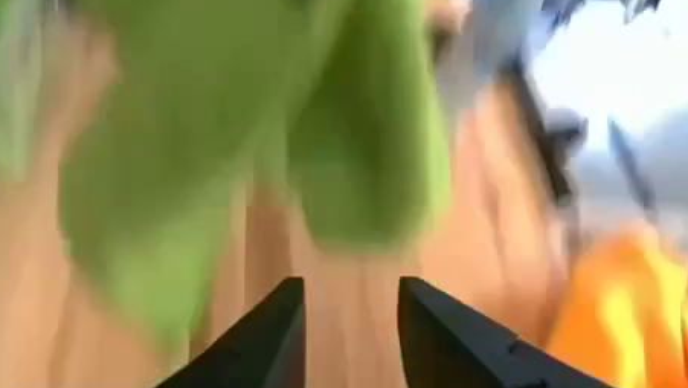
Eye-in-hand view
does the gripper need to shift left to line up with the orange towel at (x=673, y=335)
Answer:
no
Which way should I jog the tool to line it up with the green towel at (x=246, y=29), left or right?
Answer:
That's left.
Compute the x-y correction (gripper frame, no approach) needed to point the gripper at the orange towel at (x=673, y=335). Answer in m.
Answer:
It's 0.217 m right and 0.123 m down.
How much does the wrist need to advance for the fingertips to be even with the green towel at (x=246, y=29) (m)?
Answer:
Around 0.034 m forward.
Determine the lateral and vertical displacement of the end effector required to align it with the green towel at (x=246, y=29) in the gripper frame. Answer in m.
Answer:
Move 0.026 m left and 0.055 m up.
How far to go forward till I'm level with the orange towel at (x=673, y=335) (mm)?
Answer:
That'd be 166 mm.
